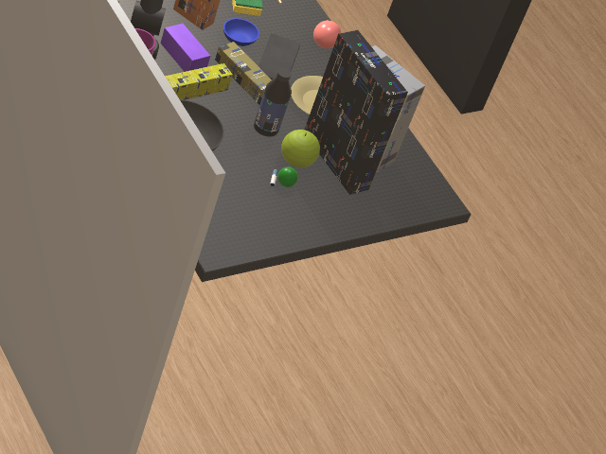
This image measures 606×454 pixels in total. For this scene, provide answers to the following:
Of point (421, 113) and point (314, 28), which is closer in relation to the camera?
point (314, 28)

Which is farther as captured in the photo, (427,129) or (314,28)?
(427,129)

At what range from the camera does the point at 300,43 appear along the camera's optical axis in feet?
13.26

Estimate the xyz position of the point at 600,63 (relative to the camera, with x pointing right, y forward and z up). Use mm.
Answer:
(1001, 5896, 549)

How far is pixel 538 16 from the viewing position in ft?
19.66

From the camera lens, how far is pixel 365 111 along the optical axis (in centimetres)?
360.9

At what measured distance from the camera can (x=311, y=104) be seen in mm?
3895

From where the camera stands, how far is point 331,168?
3765 mm

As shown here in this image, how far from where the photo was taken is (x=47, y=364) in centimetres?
415.1

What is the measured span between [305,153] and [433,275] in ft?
4.50

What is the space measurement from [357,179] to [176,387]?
1.02m

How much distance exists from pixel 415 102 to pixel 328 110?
186 millimetres

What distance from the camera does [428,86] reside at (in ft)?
18.29

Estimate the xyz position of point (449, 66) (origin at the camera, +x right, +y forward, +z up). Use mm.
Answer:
(460, 5521, 505)

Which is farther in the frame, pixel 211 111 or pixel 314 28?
pixel 314 28

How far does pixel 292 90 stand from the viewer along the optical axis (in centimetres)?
388.9

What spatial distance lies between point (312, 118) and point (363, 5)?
2067 millimetres
